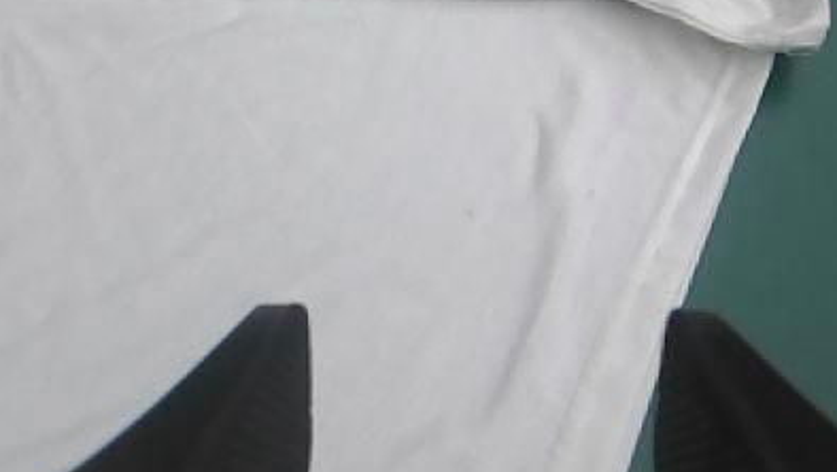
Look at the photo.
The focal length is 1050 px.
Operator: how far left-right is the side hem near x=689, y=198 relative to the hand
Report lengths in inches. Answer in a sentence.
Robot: Seen from the wrist camera, the side hem near x=689, y=198 is offset from the fingertips by 3.3 inches to the right.
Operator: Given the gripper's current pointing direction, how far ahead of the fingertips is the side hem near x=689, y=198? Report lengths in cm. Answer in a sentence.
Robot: The along-axis distance from the fingertips to the side hem near x=689, y=198 works out to 27.9 centimeters.
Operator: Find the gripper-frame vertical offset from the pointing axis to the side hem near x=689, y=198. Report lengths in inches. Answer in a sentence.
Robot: The gripper's vertical error to the side hem near x=689, y=198, expressed in its own frame, is 4.4 inches down.
